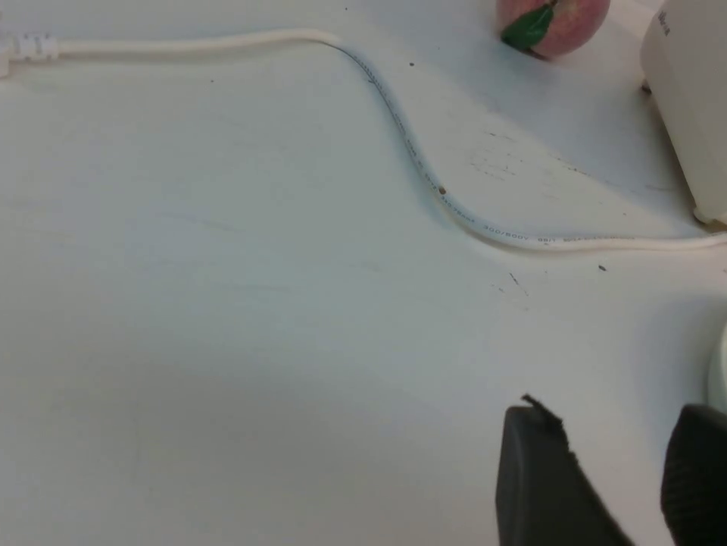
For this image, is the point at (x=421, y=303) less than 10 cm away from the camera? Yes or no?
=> no
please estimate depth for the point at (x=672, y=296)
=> About 35.6 cm from the camera.
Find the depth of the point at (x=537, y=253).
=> The point at (x=537, y=253) sits about 33.6 cm away.
